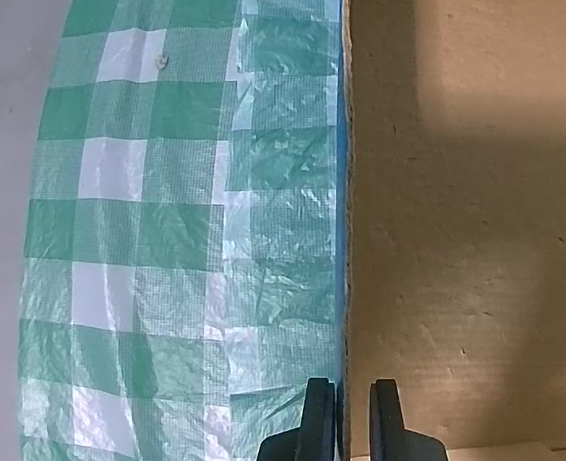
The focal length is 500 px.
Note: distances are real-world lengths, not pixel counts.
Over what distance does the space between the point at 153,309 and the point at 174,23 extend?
5.63 inches

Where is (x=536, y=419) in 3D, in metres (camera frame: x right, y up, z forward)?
(0.115, -0.087, 0.197)

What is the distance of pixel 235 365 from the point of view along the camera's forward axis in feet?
0.704

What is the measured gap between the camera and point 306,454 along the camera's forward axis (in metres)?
0.088

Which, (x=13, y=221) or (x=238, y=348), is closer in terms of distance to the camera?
(x=238, y=348)

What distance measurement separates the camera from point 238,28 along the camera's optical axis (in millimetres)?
235

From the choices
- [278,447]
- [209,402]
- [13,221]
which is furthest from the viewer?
[13,221]

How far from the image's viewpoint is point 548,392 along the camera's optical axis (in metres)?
0.197

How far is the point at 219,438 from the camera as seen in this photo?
0.692 ft

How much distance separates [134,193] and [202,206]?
0.035 m

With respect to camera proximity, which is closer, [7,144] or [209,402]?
[209,402]

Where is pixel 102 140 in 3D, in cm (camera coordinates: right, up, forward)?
(-9.1, 4.5, 23.6)

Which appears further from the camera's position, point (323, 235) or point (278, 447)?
point (323, 235)

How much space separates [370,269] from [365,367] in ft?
0.141

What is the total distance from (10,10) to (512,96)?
0.960 feet

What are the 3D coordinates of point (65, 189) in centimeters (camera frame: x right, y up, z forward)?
(-11.0, 2.2, 23.5)

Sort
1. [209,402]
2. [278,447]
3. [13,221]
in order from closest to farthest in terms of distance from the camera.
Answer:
[278,447]
[209,402]
[13,221]

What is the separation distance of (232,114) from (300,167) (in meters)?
0.042

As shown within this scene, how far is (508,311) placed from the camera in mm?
204

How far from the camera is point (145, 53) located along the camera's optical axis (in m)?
0.239

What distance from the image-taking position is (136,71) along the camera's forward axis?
9.39 inches

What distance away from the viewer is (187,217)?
22.6cm

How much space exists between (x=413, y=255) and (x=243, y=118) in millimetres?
100
